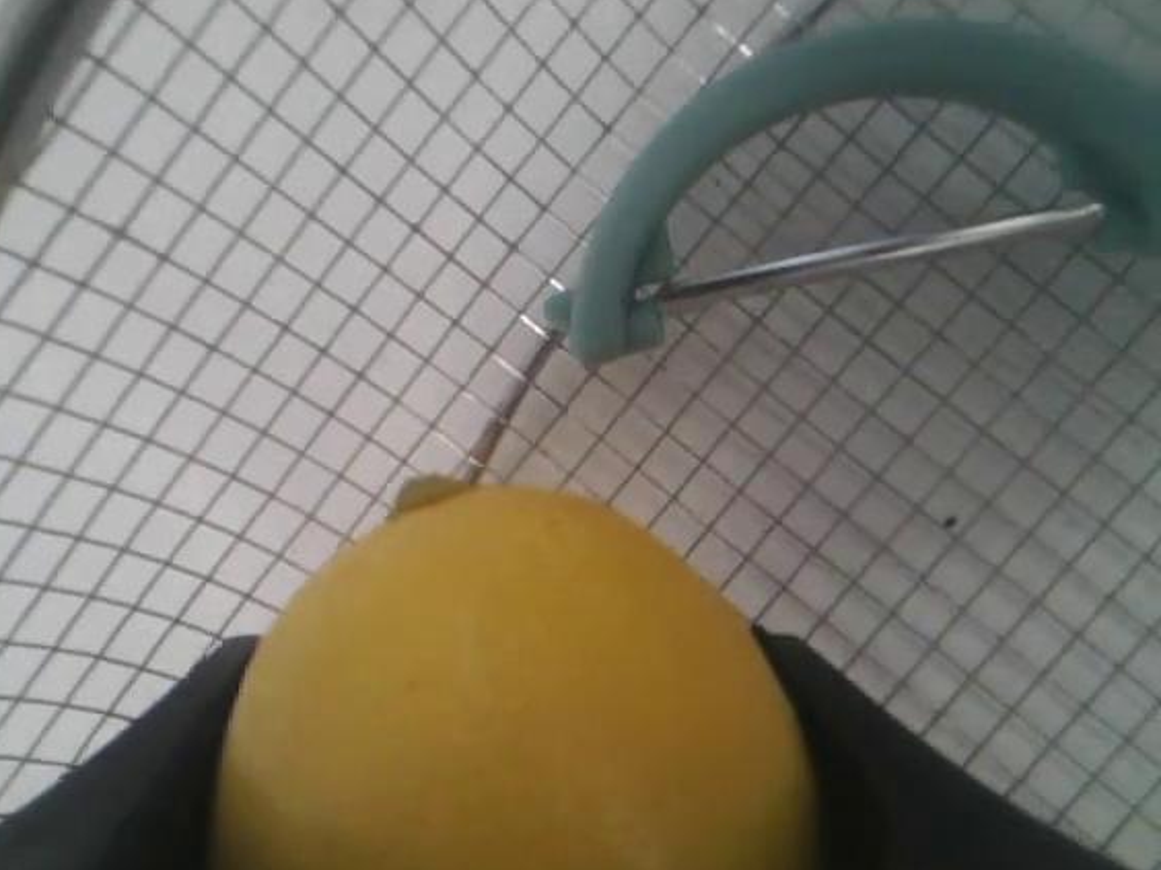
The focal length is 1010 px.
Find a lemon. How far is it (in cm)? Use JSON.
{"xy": [513, 751], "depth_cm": 7.9}
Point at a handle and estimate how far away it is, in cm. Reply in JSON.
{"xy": [1100, 118], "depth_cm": 10.4}
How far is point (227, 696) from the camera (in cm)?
9.8
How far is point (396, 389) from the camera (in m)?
0.144
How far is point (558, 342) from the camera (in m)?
0.142
